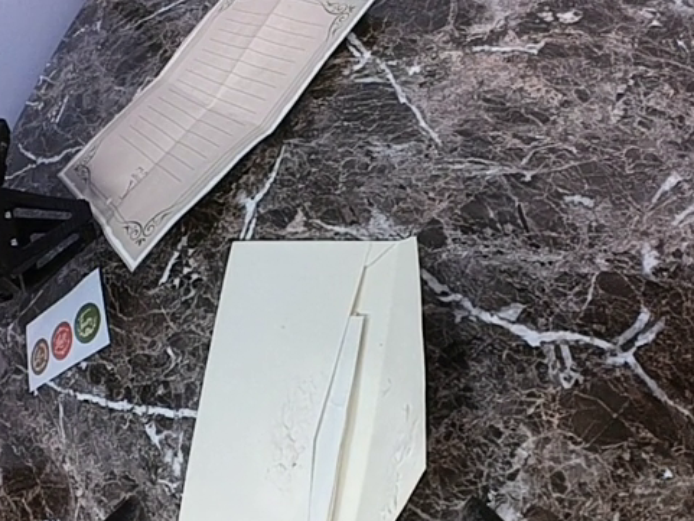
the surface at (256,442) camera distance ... 10 in
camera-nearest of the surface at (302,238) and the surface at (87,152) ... the surface at (302,238)
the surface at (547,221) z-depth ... 9 in
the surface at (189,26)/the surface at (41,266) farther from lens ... the surface at (189,26)
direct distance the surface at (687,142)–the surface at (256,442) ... 11 in
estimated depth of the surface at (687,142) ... 9 in
